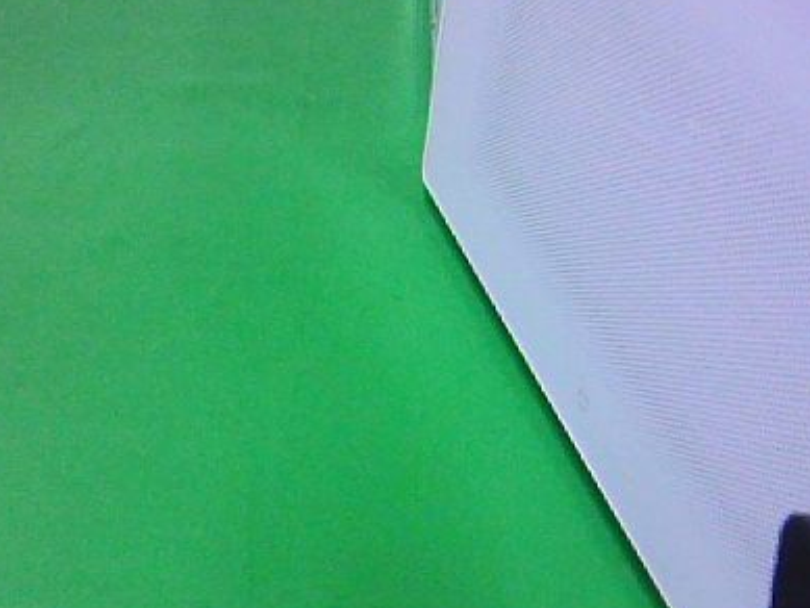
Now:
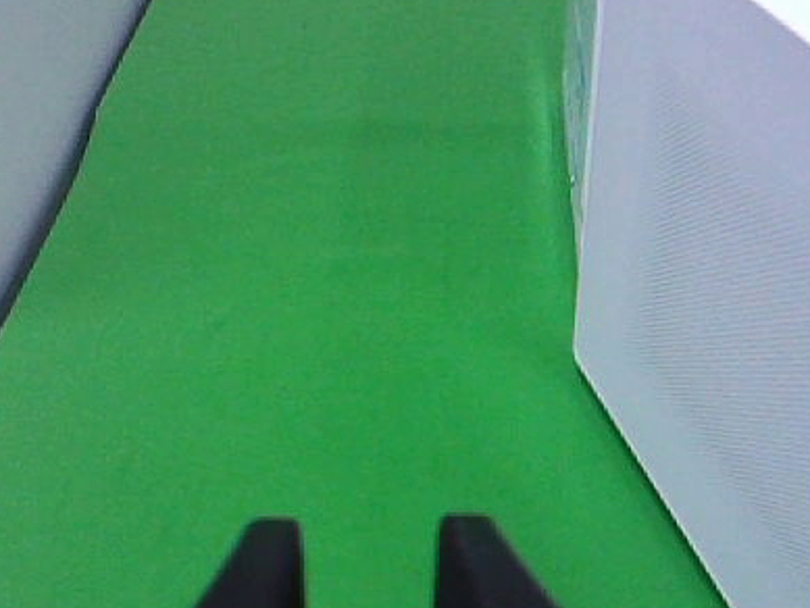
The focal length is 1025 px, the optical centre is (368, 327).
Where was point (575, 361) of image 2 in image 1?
[423, 182]
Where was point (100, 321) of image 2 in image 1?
out of view
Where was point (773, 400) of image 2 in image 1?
[599, 181]
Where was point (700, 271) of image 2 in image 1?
[542, 63]
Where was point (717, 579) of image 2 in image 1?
[540, 378]
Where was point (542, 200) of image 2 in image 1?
[405, 42]
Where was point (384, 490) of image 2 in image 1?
[230, 295]
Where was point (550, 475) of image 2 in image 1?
[394, 288]
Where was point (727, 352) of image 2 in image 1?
[562, 142]
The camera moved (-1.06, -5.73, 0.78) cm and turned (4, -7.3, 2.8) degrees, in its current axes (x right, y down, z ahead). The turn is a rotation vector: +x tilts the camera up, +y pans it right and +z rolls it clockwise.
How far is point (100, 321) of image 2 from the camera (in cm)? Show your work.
In image 1: out of view, so can't triangulate
Depth ≈ 60.5 cm
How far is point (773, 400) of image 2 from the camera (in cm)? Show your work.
In image 1: (599, 181)
Lens distortion: small
Corrected for the turn = (599, 181) rotated by (-4, 7.3, -2.8) degrees = (733, 235)
Disparity in y = 235 − 400 = -165 px
Pixels from centre = 235 − 327 = -92 px
Depth = (focal length × move down − pixels from centre × move ahead) ÷ disparity = (1025 × (-5.73) − (-92) × 0.78) ÷ (-165) = (-5873.25 − (-71.76)) ÷ (-165) = -5801.49 ÷ (-165) = 35.2 cm
